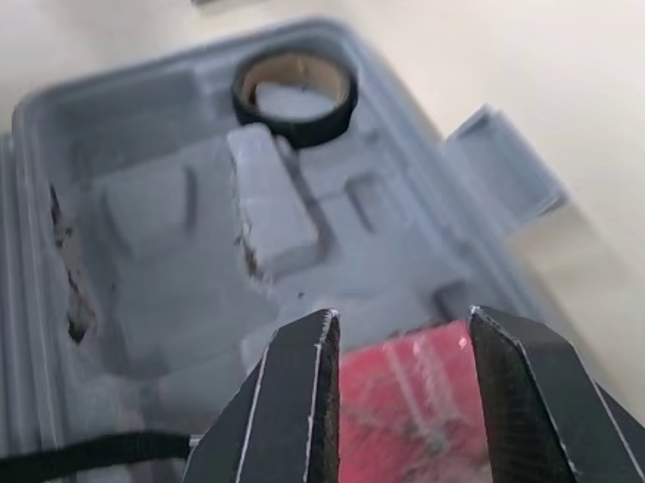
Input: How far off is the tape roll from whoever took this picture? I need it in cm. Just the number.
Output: 19.8
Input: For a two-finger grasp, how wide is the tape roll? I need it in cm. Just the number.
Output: 4.1
